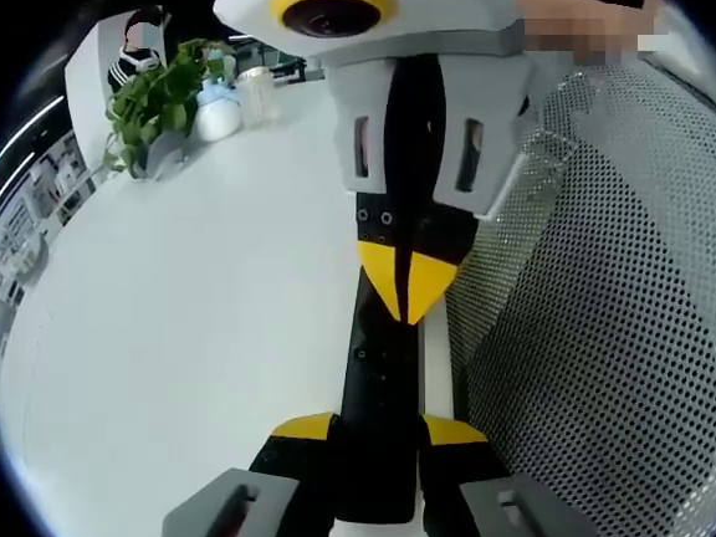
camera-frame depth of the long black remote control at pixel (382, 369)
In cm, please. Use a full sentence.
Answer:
The long black remote control at pixel (382, 369) appears at a camera distance of 13.7cm.
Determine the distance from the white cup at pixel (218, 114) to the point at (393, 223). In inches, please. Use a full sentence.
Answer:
From the white cup at pixel (218, 114) to the point at (393, 223) it is 23.8in.
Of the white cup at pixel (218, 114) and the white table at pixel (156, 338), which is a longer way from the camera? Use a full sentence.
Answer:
Seen from the camera, of the white cup at pixel (218, 114) and the white table at pixel (156, 338) the further one is the white cup.
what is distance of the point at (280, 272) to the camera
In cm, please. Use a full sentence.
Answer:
The estimated depth of the point at (280, 272) from the camera is 21.0cm.
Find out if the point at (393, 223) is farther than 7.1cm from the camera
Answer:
yes
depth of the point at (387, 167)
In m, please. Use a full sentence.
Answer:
In this image, the depth of the point at (387, 167) is roughly 0.107m.
